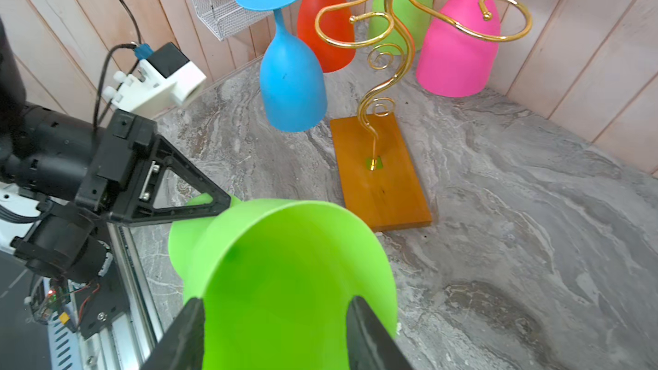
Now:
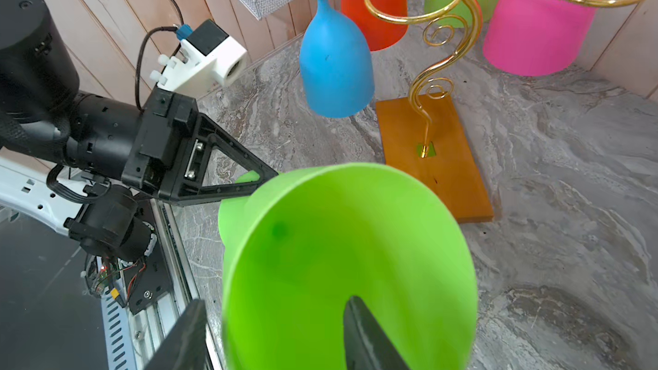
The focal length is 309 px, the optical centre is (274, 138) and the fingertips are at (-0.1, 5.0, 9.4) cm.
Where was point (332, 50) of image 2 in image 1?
[289, 72]
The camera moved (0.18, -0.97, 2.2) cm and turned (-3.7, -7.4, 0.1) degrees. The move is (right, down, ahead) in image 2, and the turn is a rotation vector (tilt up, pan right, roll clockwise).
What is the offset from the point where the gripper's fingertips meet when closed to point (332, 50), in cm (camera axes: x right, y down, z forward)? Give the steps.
Same point in image 1: (289, 72)
Lens distortion: small
With the camera's turn undone = (289, 72) rotated by (3.7, 7.4, -0.1) degrees = (330, 50)
Parallax in x = 330 - 332 = -2 px, too small to triangulate
Estimated depth: about 30.0 cm
Right of the camera: about 5.7 cm
Down from the camera: about -8.0 cm
From the fingertips = (right, down, depth) - fingertips = (5.7, -8.0, 30.0) - (-0.1, 5.0, 9.4) = (5.8, -13.0, 20.6) cm
Would the fingertips close on that exact spot? no
